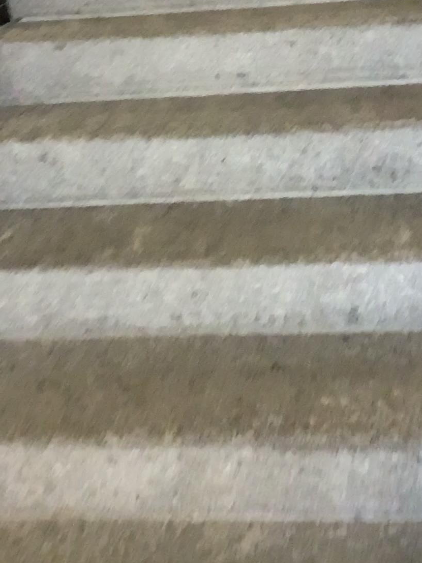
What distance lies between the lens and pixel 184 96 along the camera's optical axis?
191cm

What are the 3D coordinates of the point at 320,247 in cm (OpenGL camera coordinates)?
(20, 6, -150)

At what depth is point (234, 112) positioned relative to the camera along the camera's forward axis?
1.77 m

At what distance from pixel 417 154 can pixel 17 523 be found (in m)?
1.01

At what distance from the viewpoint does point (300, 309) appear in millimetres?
1496

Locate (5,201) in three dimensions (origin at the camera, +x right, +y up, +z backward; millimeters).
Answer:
(-443, 174, -1780)

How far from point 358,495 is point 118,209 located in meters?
0.74

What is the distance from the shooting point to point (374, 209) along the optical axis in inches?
62.2

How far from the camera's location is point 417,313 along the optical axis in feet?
4.82

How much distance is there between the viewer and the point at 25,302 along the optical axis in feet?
5.12

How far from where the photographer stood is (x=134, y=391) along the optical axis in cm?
138

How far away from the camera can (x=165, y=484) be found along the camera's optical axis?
1358mm

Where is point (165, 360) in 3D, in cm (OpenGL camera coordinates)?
(-8, -14, -146)

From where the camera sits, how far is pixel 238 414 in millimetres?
1305
